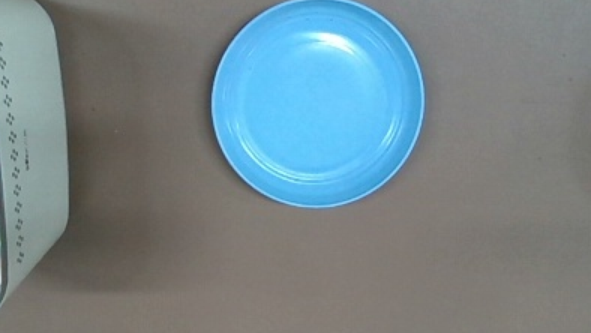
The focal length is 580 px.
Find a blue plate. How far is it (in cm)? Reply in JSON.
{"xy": [317, 87], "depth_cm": 55.5}
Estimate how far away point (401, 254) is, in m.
0.600
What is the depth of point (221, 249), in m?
0.595
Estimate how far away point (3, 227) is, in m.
0.405
